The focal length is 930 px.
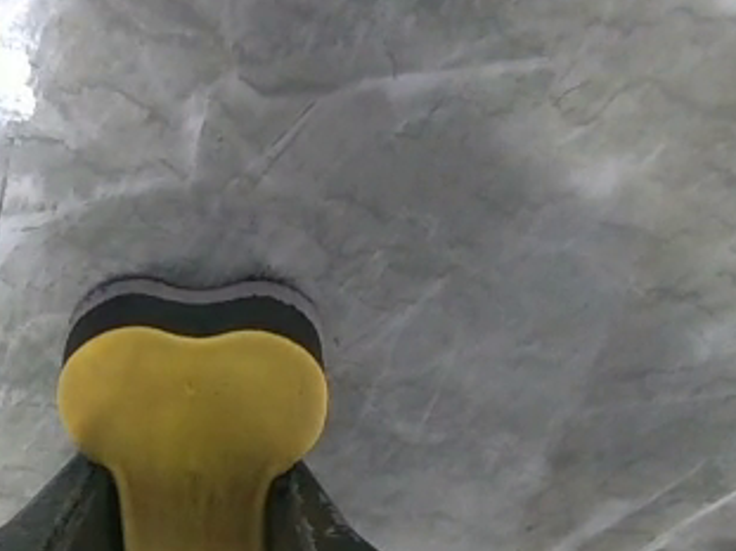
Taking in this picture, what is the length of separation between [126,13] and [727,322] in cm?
10.2

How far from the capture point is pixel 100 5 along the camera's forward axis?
0.12 m

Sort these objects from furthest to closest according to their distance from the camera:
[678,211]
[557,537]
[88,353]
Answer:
[557,537] > [678,211] > [88,353]

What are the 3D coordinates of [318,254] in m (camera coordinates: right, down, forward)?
(-0.008, -0.003, 0.137)

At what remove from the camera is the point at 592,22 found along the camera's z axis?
0.417 ft

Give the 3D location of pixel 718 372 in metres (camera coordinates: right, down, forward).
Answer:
(0.056, 0.016, 0.158)

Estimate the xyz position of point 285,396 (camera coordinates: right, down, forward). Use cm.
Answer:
(-1.1, 1.7, 12.6)

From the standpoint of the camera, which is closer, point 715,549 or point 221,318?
point 221,318

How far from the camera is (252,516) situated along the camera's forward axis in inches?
5.17

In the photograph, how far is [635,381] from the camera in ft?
0.51

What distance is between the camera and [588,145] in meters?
0.14

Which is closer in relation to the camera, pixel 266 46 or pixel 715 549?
pixel 266 46

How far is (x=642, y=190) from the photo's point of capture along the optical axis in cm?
14.0

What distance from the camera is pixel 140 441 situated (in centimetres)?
12.5

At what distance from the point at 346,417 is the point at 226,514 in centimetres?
2.9

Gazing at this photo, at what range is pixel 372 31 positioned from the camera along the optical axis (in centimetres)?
12.3

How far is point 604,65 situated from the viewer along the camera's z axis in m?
0.13

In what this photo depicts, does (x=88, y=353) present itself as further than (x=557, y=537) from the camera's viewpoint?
No

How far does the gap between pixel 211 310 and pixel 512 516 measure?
0.07m

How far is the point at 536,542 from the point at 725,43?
89mm

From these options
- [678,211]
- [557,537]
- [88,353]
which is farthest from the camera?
[557,537]

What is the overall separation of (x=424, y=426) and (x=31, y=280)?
0.221 ft

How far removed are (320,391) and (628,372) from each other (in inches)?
2.18
